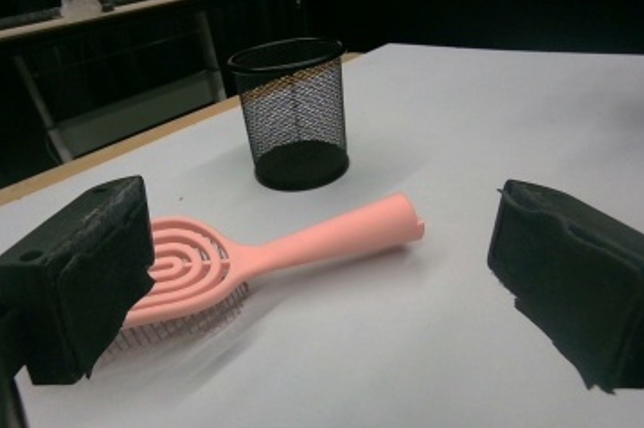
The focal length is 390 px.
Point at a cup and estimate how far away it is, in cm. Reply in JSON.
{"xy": [286, 72], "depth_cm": 26.2}
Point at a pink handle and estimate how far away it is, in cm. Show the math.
Position in the image: (382, 225)
Edge pixels: (243, 263), (414, 214)
Size in the image = √((414 - 243)² + (263 - 214)²) = 178 px
Actual size ≈ 9.8 cm
Distance from the camera = focal length · actual size / size in the image = 390 · 9.8 / 178 = 21.5 cm
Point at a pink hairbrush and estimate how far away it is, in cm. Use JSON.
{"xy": [204, 267], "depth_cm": 20.7}
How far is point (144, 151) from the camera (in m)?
0.429
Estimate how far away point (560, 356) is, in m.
0.167
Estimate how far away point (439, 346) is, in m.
0.180
